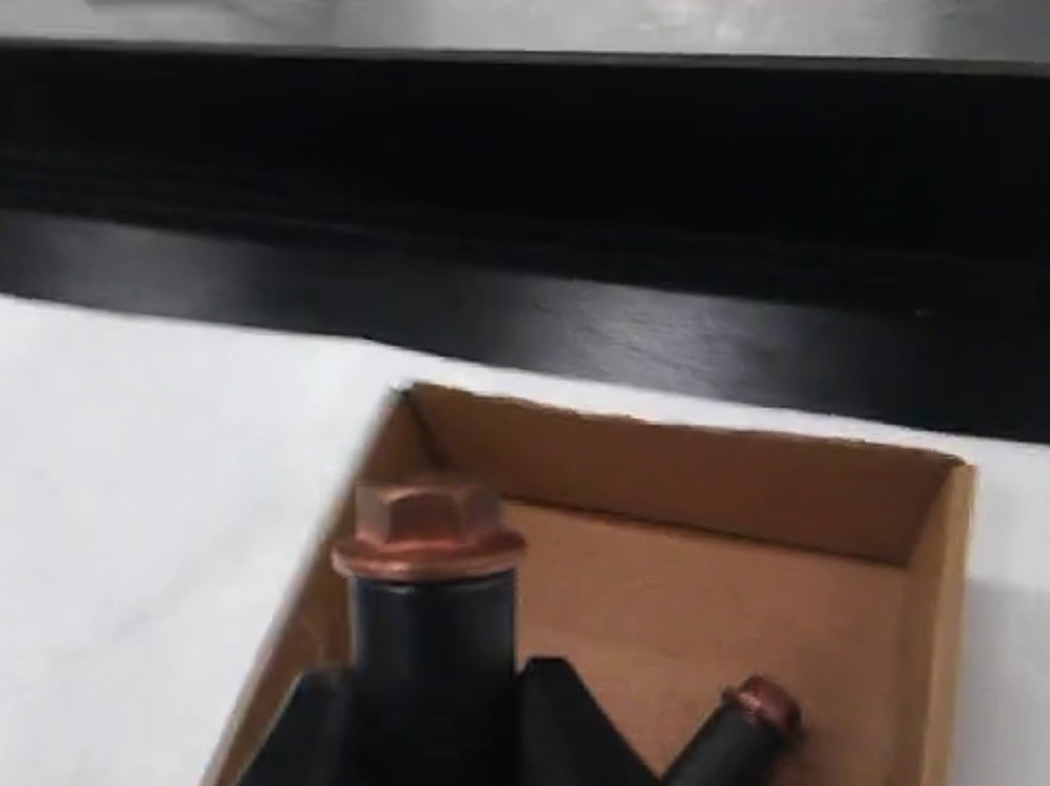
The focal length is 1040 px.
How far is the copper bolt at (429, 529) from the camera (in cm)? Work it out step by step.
Real size ≈ 1.1 cm
Edges: (429, 476), (429, 581)
Apparent size = 581 - 476 = 105 px
Distance from the camera = focal length · real size / apparent size = 1040 · 1.1 / 105 = 10.9 cm
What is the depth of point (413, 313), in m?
0.38
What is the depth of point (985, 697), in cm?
26.0
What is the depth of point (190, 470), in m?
0.34
